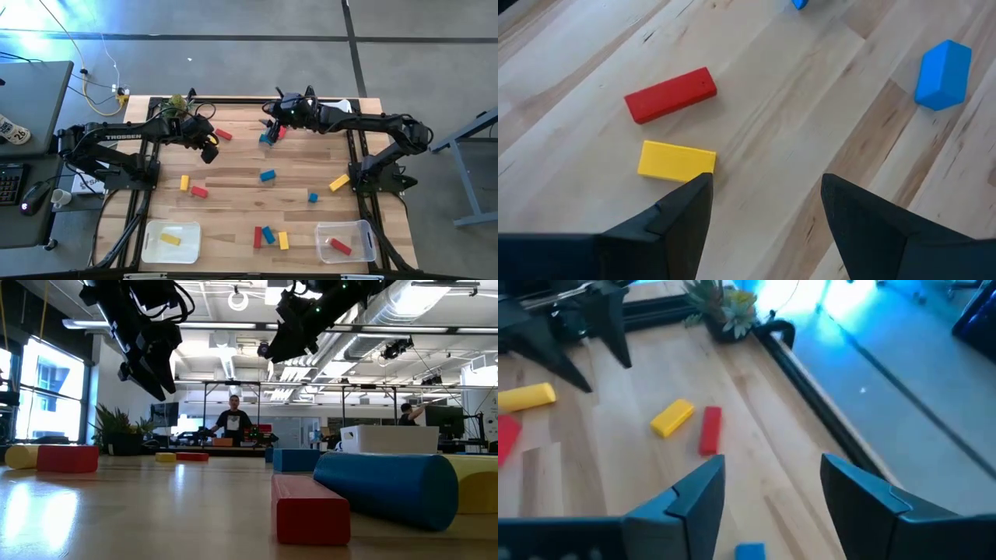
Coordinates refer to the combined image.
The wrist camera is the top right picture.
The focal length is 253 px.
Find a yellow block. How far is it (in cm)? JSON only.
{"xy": [678, 162], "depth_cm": 21.0}
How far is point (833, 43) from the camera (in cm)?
26.7
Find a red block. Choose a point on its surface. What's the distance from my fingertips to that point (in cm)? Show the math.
Where the fingertips would meet: at (772, 186), depth ≈ 11.0 cm
Red block: at (671, 95), depth ≈ 21.8 cm
Ahead = object depth − fingertip depth = 21.8 − 11.0 = 10.8 cm
Right of the fingertips ≈ -7.7 cm
Down from the fingertips ≈ -5.9 cm
Straight-line distance = √(ahead² + right² + down²) = √(10.8² + (-7.7)² + (-5.9)²) = 14.5 cm
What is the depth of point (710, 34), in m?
0.249
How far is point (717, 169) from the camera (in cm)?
22.7
